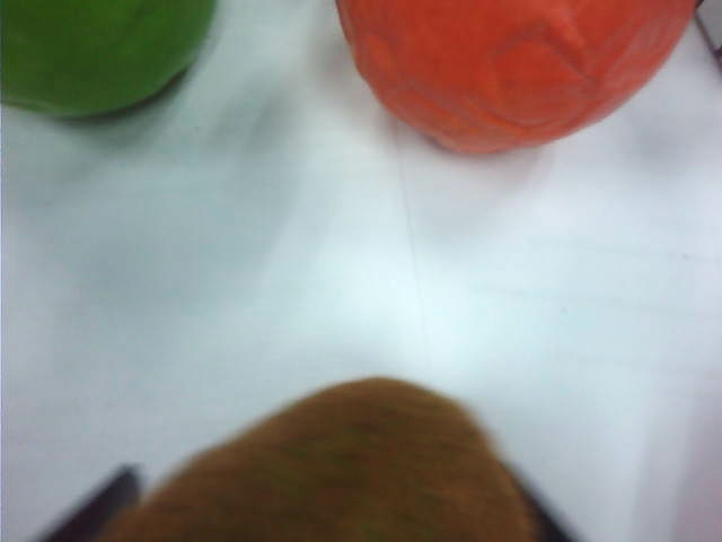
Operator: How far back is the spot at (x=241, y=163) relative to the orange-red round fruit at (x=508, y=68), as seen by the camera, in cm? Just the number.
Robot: 4.7
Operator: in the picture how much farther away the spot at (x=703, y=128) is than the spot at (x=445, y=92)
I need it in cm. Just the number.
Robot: 4.7
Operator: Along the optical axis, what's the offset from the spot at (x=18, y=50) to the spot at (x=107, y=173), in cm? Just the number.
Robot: 3.8
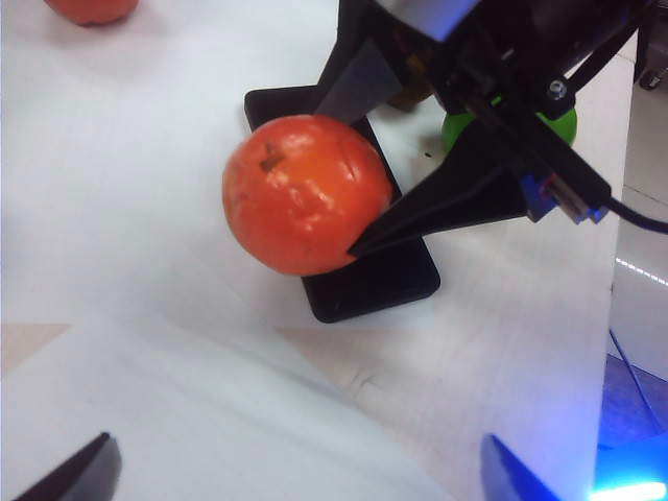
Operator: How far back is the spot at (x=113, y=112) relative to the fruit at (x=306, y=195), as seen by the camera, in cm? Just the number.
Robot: 10.6
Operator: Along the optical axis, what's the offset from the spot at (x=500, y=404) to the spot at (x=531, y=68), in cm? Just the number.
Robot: -8.2
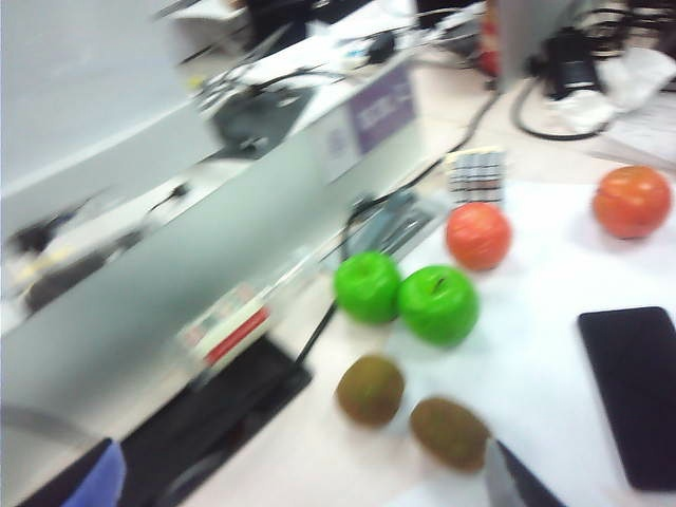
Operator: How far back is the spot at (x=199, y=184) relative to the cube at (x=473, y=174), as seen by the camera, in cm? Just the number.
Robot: 15.5
